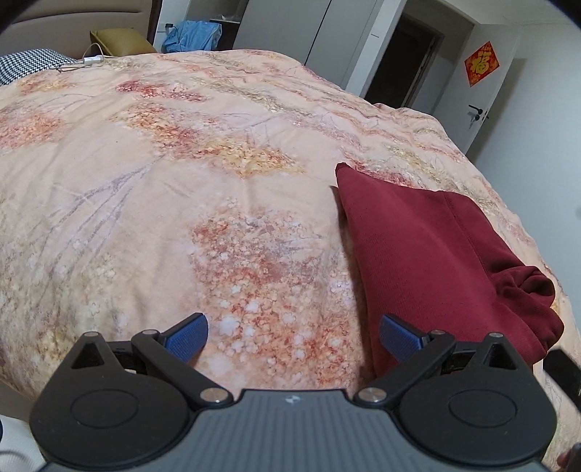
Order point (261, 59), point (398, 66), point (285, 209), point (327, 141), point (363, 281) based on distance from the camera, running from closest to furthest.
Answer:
point (363, 281) → point (285, 209) → point (327, 141) → point (261, 59) → point (398, 66)

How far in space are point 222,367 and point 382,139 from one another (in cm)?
67.1

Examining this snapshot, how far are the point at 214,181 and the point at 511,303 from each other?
318mm

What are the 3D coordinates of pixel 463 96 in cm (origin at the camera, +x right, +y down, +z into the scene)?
(160.4, -148.7, 189.5)

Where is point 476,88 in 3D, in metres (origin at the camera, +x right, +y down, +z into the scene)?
(1.637, -1.471, 1.694)

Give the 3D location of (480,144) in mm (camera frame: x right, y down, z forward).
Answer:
(1837, -1067, 2070)

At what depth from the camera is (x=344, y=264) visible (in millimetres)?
233

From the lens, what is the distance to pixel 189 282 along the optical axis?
167 millimetres

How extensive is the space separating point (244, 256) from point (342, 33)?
2.931m

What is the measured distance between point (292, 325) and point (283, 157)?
253 mm

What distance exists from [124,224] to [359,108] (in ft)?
3.611

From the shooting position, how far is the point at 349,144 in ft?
1.667

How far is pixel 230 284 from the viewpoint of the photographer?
178 mm

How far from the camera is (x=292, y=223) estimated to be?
246mm

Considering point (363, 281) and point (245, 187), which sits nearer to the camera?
point (363, 281)

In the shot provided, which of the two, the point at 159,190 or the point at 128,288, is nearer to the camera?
the point at 128,288

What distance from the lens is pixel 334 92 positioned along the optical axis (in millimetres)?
1185

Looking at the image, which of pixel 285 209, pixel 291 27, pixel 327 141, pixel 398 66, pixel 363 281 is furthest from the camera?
pixel 398 66

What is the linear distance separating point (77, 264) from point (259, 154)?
259 mm

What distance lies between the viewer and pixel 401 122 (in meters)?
1.116

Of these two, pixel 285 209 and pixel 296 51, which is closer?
pixel 285 209

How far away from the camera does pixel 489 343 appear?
0.077m

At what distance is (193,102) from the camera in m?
0.417
